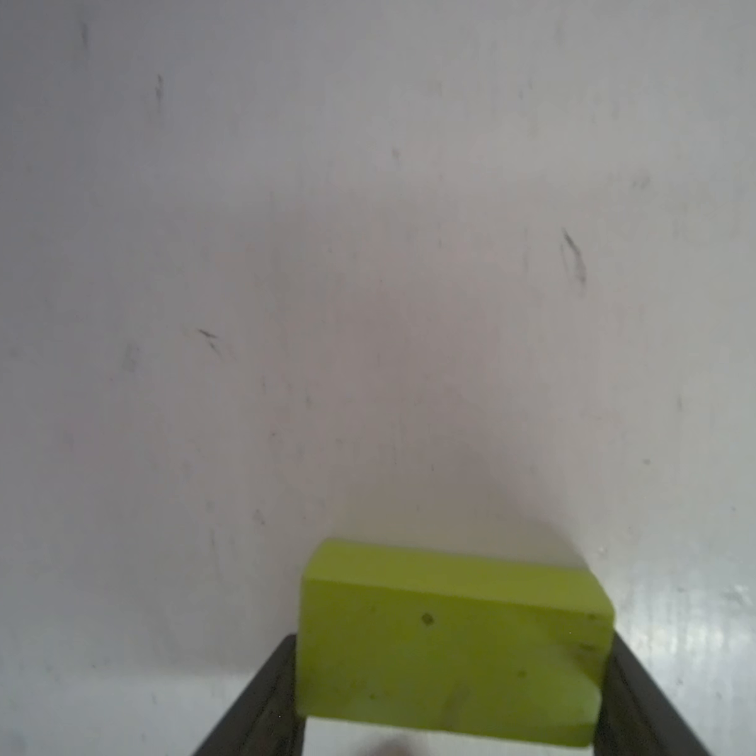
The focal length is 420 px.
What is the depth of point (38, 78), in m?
0.080
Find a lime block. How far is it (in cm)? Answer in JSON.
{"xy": [452, 644], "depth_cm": 7.6}
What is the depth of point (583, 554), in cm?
8.9
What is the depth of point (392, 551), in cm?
8.8
